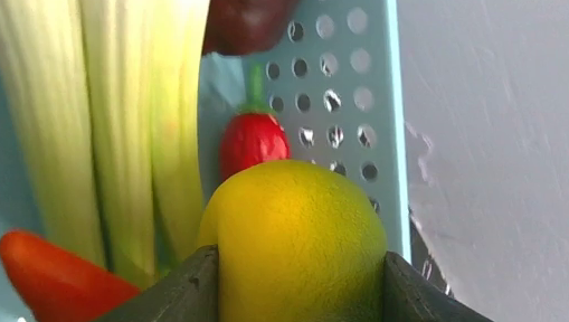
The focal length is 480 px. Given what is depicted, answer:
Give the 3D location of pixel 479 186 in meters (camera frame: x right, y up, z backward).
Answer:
(0.125, -0.016, -0.303)

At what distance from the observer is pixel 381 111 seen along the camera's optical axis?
192 millimetres

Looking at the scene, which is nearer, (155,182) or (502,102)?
(155,182)

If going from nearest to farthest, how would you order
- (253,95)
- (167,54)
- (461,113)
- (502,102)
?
(167,54) → (253,95) → (502,102) → (461,113)

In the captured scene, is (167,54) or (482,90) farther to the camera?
(482,90)

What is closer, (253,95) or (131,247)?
(131,247)

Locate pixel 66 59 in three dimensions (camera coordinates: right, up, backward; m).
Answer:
(-0.052, 0.024, -0.120)

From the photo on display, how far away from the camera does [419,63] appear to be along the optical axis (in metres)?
0.257

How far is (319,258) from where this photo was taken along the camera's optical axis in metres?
0.125

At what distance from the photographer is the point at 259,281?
125 millimetres

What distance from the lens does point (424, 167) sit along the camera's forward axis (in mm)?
317

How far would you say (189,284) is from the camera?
0.364 feet

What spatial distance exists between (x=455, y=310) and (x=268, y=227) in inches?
2.10

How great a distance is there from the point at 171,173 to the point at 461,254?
0.295 metres

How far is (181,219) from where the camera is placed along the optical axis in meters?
0.150

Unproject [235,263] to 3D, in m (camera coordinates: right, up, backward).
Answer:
(-0.013, -0.028, -0.129)

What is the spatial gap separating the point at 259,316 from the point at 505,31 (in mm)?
174

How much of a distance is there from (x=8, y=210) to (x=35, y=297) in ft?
0.187

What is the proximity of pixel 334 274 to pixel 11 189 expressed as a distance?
11.5cm

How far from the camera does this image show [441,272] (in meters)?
0.402

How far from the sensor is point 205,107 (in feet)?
0.697

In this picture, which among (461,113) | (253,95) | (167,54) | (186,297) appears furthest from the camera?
(461,113)

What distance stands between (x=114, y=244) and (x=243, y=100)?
10.3 cm
